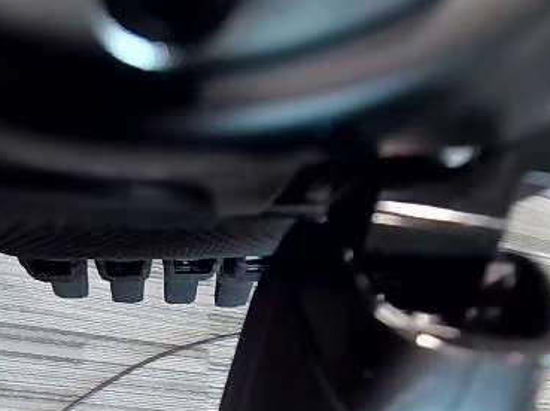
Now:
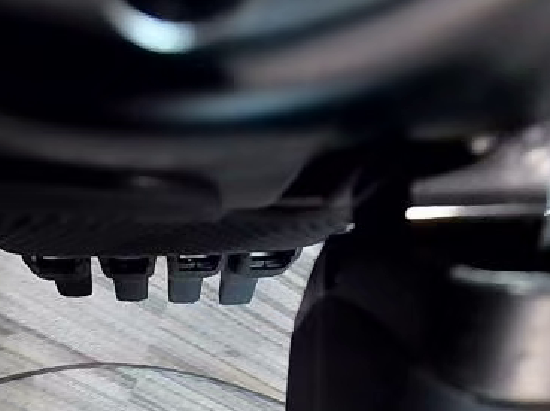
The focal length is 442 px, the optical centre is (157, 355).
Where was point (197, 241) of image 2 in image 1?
on the gripper
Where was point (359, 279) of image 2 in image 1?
on the gripper
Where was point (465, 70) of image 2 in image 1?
on the gripper
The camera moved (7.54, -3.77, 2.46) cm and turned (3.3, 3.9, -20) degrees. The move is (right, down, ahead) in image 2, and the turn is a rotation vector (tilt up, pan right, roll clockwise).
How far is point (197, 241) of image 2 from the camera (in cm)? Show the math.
In image 1: it moves with the camera, so can't triangulate
Estimated depth ~ 6.1 cm
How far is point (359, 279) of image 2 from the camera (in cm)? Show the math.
In image 1: it moves with the camera, so can't triangulate
Estimated depth ~ 4.2 cm
